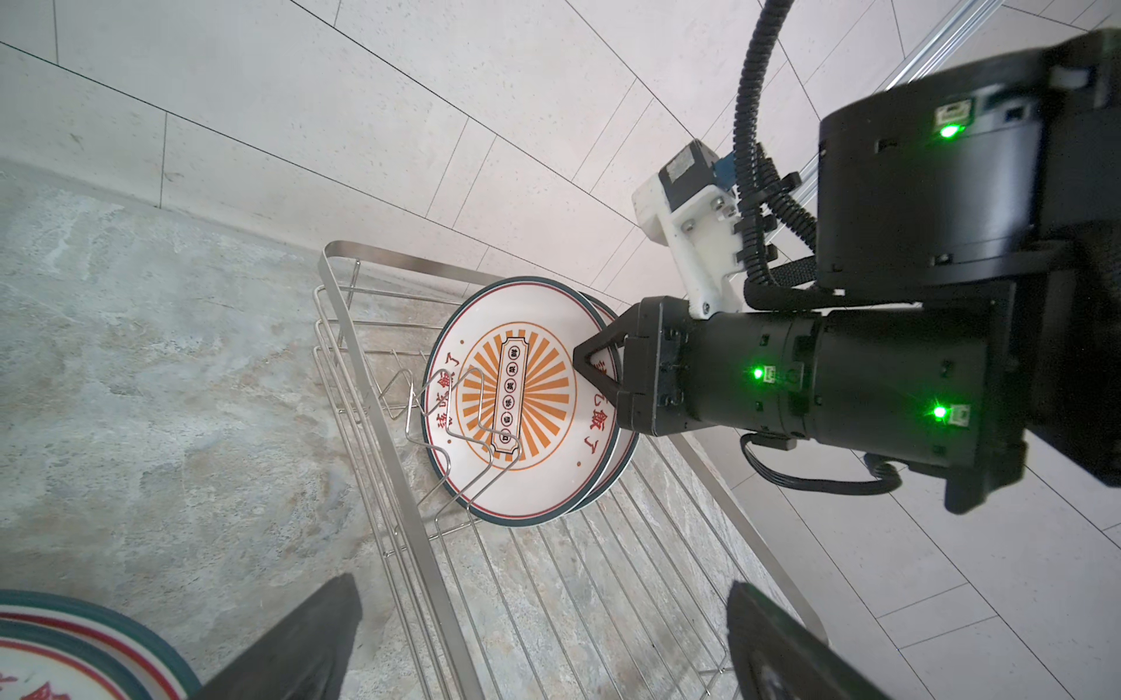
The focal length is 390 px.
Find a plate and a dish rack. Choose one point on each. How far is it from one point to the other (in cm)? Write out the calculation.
Plate: at (508, 395), depth ≈ 32.1 cm
Dish rack: at (578, 606), depth ≈ 34.0 cm
Difference across the image ≈ 18.2 cm
Depth difference = 34.0 − 32.1 = 1.9 cm
Straight-line distance = √(difference across the image² + depth difference²) = √(18.2² + 1.9²) = 18.3 cm
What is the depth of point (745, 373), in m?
0.179
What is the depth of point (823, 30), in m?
0.504
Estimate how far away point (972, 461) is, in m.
0.127
